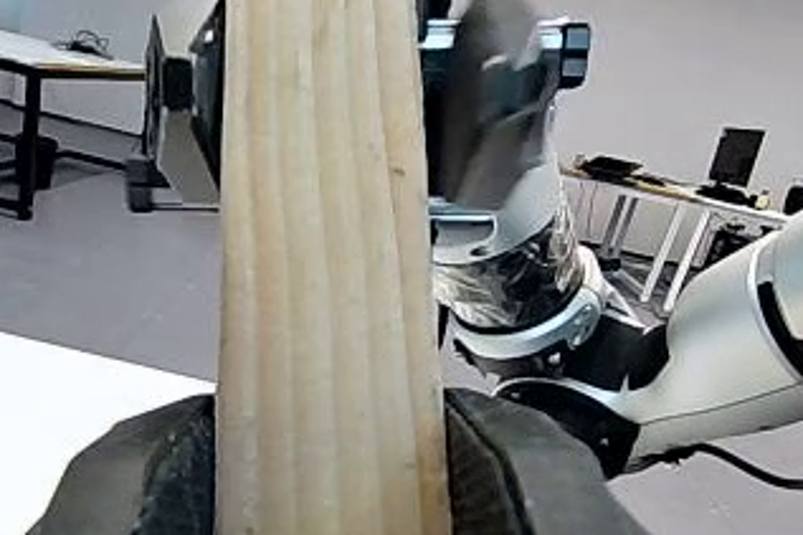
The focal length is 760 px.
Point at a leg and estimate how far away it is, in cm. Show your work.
Position in the image: (335, 338)
Edges: (219, 364), (437, 351)
Apparent span = sqrt((437 - 219)**2 + (364 - 351)**2) = 218 px
True span ~ 2.7 cm
Depth = focal length * true span / apparent span = 760 * 2.7 / 218 = 9.4 cm
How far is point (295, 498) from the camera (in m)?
0.09
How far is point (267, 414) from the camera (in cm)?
9.1
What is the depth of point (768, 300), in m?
0.32
